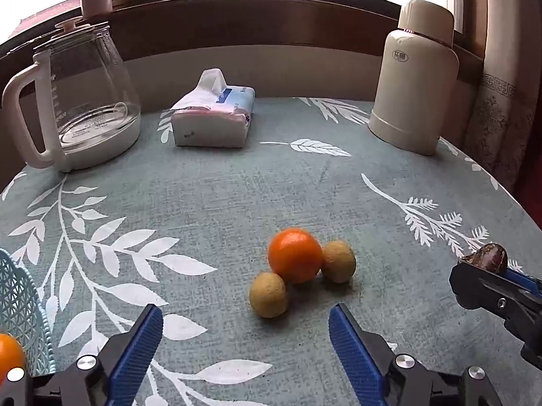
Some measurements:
Of the orange at column 294, row 250 and the tissue pack at column 213, row 115, which sits deeper in the scene? Answer: My answer is the tissue pack.
Width of the orange at column 294, row 250 greater than 80 mm? (Y/N) Answer: N
